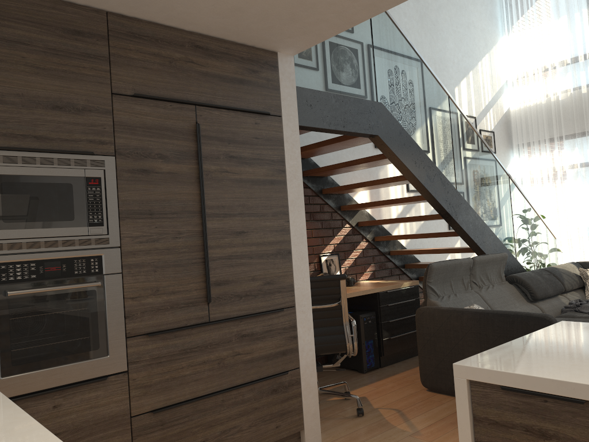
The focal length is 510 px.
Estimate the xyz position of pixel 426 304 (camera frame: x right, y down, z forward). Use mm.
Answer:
(1050, 665, 4056)

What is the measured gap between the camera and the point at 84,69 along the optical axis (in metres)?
2.33

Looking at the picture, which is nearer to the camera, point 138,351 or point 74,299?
point 138,351

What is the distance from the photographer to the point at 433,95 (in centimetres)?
458

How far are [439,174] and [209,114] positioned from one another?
2.43 meters

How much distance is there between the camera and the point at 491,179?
5.15m

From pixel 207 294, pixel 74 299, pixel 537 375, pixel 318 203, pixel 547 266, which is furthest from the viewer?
pixel 547 266

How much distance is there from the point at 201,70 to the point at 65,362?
182 cm

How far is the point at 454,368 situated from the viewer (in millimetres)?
1510

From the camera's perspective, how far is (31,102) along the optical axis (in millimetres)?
2177

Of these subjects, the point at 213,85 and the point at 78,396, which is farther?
the point at 213,85

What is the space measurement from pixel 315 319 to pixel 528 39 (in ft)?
20.7

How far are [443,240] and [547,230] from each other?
121cm

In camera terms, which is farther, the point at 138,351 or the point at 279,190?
the point at 279,190

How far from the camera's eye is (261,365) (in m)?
2.86

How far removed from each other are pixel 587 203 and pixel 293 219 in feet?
19.1

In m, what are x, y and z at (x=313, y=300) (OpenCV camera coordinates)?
(0.13, 0.55, 3.51)

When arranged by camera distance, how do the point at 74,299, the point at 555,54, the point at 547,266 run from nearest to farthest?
the point at 74,299 → the point at 547,266 → the point at 555,54

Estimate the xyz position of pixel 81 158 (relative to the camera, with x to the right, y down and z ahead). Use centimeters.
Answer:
(-96, -28, 229)

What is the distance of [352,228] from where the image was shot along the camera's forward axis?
5.46 meters

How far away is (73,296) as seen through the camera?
406cm

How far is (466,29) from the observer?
7.35 meters

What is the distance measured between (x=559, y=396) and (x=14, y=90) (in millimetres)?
2255
